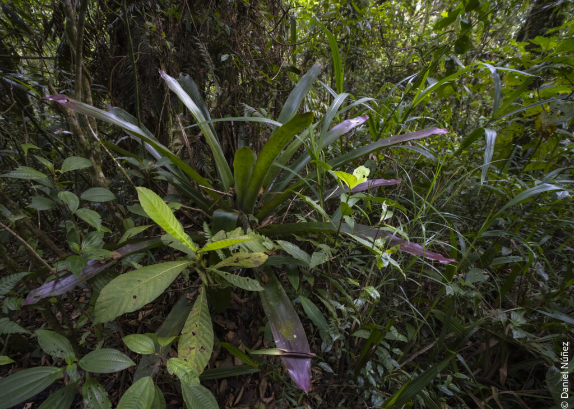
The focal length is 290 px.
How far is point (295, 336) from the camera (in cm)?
84.3
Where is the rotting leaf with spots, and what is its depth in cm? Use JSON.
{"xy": [197, 335], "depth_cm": 71.5}
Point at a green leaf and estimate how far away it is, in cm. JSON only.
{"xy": [140, 136], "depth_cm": 98.7}
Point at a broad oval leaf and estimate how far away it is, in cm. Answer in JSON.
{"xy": [135, 289], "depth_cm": 67.0}
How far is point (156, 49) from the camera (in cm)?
138.1
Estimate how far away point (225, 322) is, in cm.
108.1
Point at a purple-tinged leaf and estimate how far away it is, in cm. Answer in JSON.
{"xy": [355, 231], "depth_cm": 101.3}
